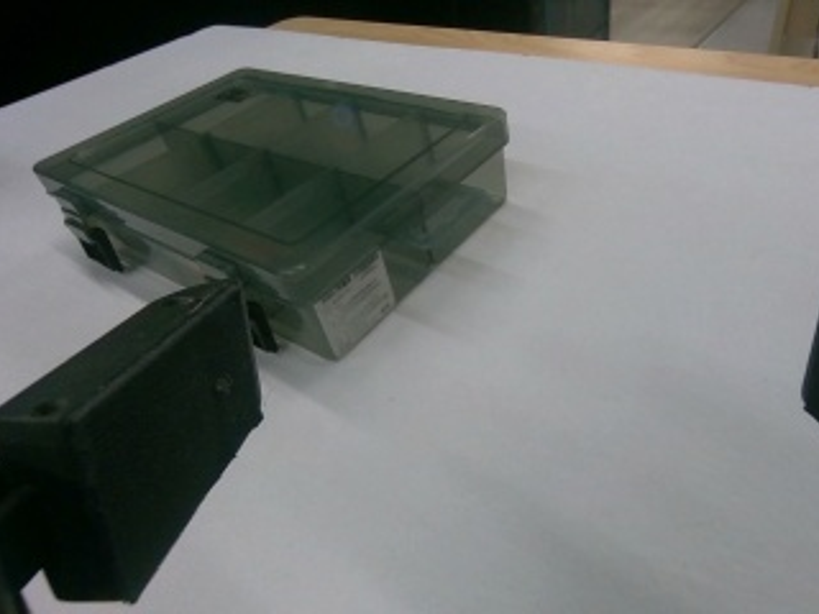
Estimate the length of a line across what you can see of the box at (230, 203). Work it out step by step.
Real span ~ 20.8 cm
Opposite edges: (38, 173), (463, 240)
Apparent span = sqrt((463 - 38)**2 + (240 - 173)**2) = 430 px
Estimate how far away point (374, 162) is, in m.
0.239
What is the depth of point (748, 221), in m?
0.246
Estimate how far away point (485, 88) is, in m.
0.392
